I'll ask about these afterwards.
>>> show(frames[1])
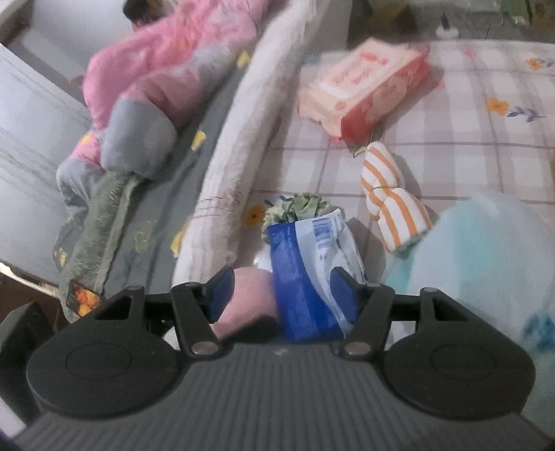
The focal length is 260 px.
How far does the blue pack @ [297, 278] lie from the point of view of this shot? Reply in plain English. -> That's 232 mm.
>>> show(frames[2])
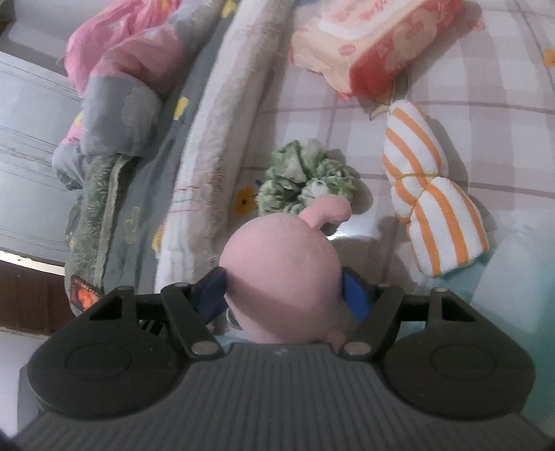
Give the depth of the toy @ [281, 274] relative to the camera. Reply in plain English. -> Somewhere near 124 mm.
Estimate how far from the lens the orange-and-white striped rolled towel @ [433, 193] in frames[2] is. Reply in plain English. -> About 136 mm.
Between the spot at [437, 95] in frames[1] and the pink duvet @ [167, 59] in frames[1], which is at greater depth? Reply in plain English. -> The pink duvet @ [167, 59] in frames[1].
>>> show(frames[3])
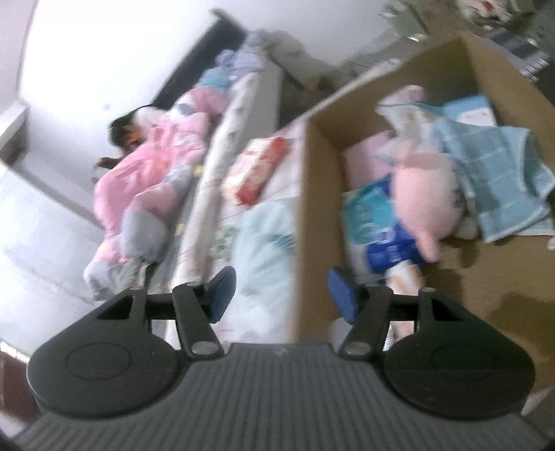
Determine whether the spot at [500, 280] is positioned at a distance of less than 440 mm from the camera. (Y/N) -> Y
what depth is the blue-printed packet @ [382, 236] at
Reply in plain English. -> Depth: 299 mm.
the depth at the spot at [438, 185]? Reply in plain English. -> Close to 226 mm.
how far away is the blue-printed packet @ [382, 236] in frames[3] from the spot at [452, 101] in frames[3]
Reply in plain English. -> 263 mm or so.
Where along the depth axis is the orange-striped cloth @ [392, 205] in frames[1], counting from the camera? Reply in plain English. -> I'd estimate 225 mm.
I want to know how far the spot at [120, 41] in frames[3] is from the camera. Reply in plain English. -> It's 1621 mm away.
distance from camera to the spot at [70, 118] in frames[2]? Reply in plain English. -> About 1881 mm from the camera.
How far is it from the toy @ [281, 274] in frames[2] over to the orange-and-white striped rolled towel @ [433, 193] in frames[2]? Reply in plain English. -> Roughly 101 mm.
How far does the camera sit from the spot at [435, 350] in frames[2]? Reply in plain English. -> Roughly 50 mm from the viewpoint.
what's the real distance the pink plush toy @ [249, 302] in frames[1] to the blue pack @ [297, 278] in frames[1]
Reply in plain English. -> Around 52 mm, point to point.
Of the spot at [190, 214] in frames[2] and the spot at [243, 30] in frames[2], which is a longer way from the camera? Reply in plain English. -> The spot at [243, 30] in frames[2], I'd say.
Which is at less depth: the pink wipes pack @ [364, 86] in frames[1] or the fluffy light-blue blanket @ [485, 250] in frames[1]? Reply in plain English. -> The fluffy light-blue blanket is in front.
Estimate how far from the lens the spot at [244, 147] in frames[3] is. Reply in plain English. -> Depth: 1017 mm.
